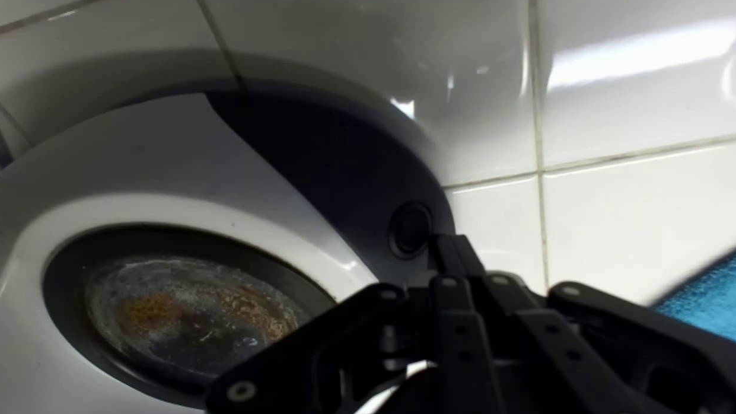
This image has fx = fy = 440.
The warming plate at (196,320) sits 18.8 centimetres from the camera.
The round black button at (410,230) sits 17.1 centimetres from the camera.
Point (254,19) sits 15.9 centimetres from the camera.
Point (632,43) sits 15.1 centimetres from the camera.
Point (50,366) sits 19.8 centimetres from the camera.
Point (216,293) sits 17.5 centimetres from the camera.
